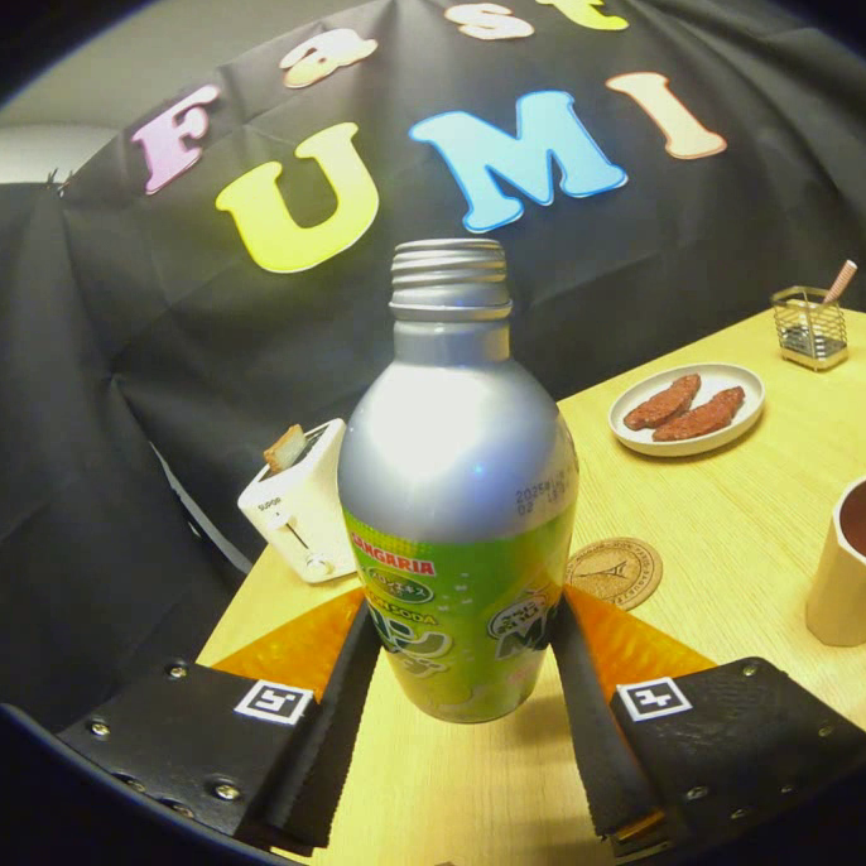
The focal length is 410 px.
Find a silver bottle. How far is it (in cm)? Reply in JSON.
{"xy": [457, 470], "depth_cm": 8.3}
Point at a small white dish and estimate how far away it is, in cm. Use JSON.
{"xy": [721, 375], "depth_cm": 49.0}
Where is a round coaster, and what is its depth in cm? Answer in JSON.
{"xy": [614, 567], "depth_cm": 31.5}
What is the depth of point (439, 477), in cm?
8.2
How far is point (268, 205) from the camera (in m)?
0.601
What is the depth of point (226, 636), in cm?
40.7
